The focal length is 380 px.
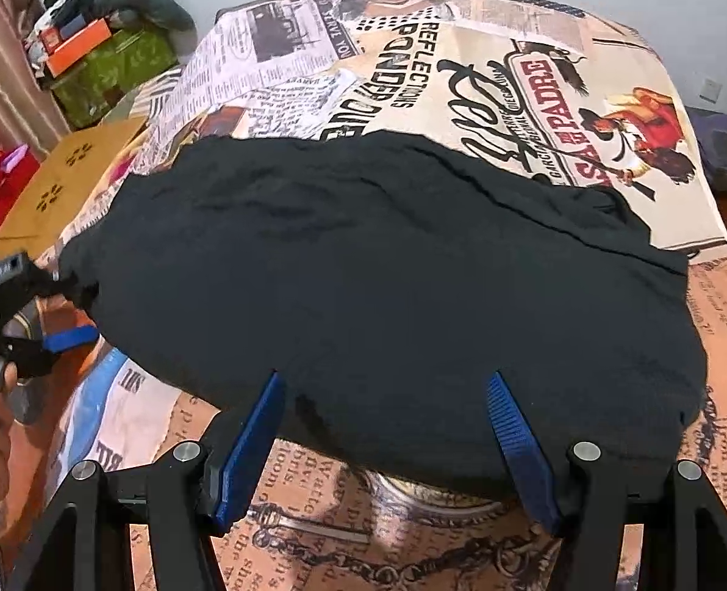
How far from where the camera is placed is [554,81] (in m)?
0.364

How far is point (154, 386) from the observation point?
0.686ft

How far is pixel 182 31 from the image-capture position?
3.992 ft

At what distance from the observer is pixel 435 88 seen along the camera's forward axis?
0.383 m

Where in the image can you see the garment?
[382, 282]

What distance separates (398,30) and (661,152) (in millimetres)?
376

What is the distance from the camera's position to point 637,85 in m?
0.351

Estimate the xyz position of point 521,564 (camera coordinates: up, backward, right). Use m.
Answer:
(-0.120, -0.124, 0.067)

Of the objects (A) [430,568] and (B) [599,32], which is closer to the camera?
(A) [430,568]

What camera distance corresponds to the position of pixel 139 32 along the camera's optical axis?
107.0 centimetres

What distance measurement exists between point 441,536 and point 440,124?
1.029 feet

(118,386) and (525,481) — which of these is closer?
(525,481)

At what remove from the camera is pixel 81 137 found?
0.682 m

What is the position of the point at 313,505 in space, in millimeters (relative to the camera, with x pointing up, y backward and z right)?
(-103, -164, -26)

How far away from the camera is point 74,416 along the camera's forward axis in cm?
21.0

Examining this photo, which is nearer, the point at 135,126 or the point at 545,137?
the point at 545,137

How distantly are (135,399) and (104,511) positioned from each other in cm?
17.9

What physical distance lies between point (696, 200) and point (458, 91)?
11.91 inches
